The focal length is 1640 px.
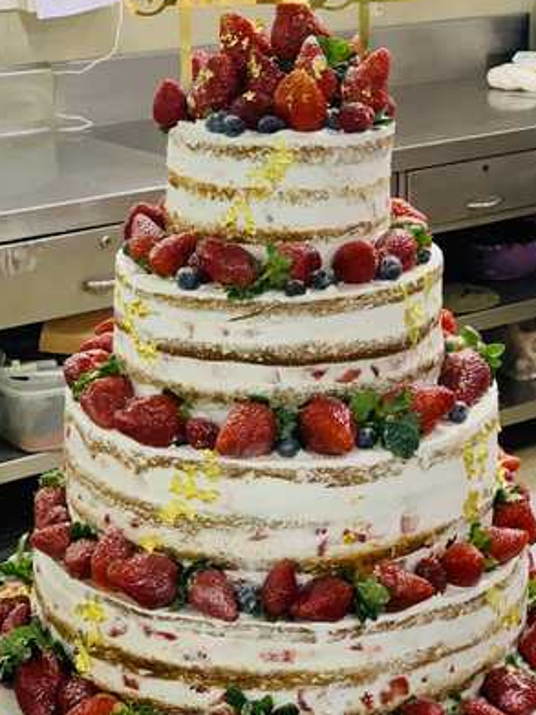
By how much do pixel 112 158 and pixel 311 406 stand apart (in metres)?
1.97

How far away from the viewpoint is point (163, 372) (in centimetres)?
158

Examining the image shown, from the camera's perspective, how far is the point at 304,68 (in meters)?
1.55

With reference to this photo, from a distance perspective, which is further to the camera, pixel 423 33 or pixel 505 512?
pixel 423 33

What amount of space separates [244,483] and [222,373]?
11 cm

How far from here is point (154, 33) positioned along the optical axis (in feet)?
12.6

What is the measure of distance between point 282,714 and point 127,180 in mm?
1828

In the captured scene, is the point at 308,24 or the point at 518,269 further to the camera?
the point at 518,269

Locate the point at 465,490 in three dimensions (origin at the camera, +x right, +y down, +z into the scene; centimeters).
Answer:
(19, 13, 161)

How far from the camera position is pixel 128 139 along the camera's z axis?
144 inches

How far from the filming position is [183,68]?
5.58 feet

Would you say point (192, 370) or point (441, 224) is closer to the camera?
point (192, 370)

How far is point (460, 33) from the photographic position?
4426 mm

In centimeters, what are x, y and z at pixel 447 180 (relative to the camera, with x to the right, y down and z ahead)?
(40, -40, 367)

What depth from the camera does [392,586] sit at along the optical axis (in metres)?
1.54

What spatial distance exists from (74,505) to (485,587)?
42 centimetres

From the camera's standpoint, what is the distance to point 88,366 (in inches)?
67.4

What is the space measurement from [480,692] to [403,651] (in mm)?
126

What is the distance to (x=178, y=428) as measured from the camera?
5.14 ft

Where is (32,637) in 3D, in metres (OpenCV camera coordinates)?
(-0.24, 0.28, 1.65)

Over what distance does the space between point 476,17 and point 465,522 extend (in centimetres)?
306
